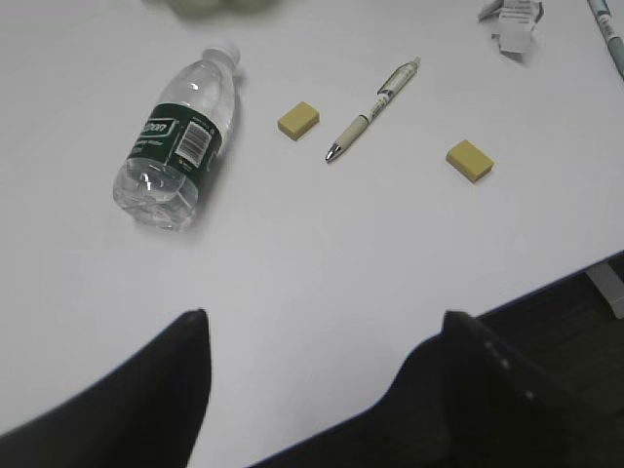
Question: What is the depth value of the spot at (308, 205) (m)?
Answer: 0.387 meters.

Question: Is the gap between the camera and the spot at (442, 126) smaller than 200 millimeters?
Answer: No.

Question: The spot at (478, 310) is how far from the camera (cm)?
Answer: 34.1 centimeters.

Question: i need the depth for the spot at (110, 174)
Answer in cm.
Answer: 40.7 centimeters.

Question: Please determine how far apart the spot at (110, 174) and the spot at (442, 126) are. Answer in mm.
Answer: 289 millimeters.

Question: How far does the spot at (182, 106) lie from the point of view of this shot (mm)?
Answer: 366 millimeters.

